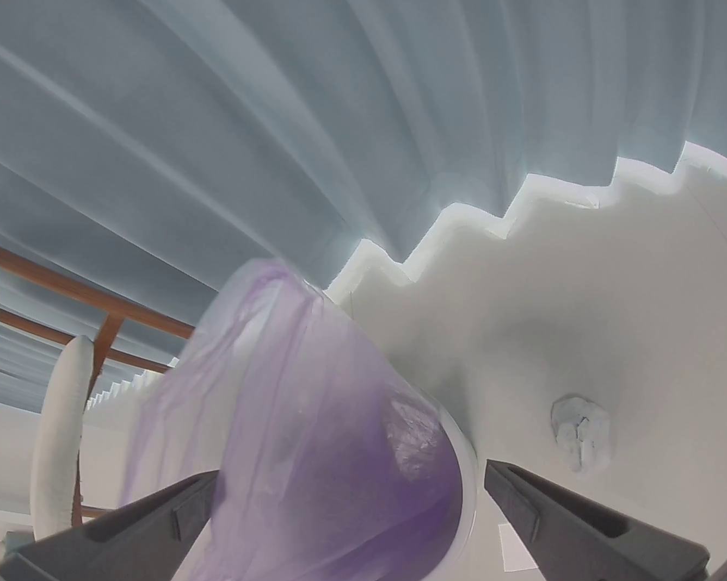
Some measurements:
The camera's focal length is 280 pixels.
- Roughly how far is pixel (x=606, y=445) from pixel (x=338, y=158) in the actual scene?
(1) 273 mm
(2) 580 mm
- 2
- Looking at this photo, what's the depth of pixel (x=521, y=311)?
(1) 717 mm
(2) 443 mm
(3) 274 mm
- 2
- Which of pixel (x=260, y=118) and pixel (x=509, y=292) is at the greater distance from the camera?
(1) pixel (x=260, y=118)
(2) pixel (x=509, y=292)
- 2
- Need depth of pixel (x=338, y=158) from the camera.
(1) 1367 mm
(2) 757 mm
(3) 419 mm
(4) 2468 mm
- 3
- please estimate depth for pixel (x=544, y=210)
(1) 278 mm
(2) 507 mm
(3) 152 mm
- 2
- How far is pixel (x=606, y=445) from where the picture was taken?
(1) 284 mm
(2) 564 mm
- 1
